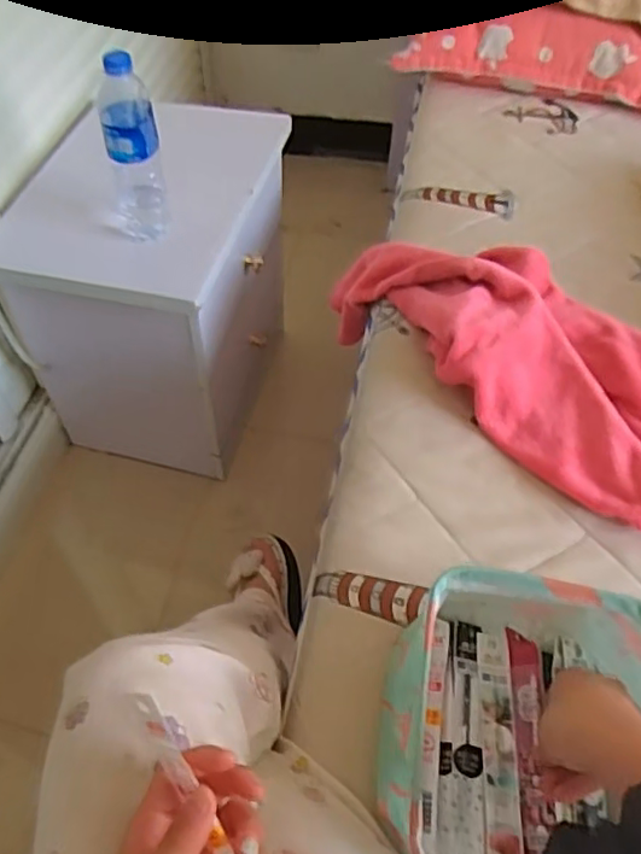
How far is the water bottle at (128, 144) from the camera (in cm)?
81.9
